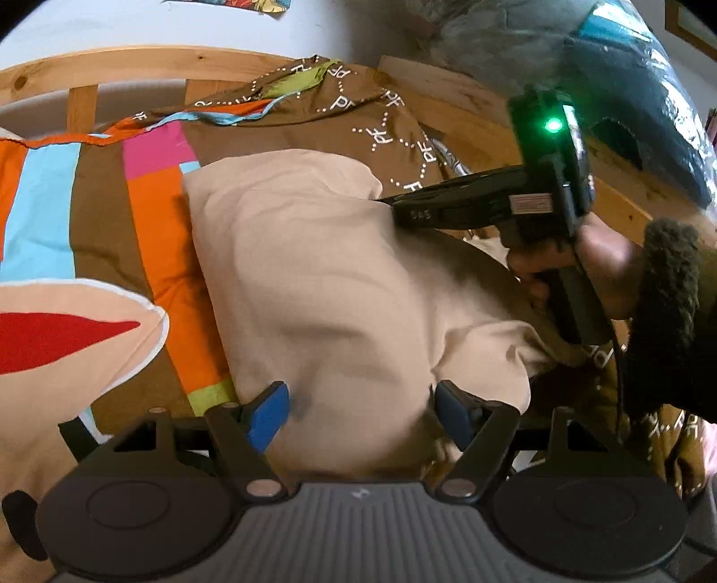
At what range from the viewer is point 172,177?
0.295 metres

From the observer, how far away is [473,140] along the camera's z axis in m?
0.477

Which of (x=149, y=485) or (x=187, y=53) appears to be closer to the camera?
(x=149, y=485)

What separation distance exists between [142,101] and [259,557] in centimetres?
55.0

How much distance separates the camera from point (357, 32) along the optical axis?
52.8cm

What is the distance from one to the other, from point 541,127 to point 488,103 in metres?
0.429

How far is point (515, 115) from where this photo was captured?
147mm

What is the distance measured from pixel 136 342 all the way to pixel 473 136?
21.24 inches

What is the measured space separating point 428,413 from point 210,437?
91mm

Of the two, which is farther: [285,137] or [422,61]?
[422,61]

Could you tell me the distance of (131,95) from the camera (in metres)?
0.317

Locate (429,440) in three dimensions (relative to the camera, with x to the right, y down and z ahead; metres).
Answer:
(0.028, 0.056, 0.134)

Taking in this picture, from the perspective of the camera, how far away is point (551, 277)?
198mm

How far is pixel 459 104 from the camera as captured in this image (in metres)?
0.495

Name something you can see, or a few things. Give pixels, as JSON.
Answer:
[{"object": "beige garment", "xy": [323, 287]}]

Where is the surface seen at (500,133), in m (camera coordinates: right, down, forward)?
(0.218, -0.280, 0.441)

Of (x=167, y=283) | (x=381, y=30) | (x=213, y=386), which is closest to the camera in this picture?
(x=213, y=386)

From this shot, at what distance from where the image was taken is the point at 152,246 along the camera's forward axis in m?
0.246
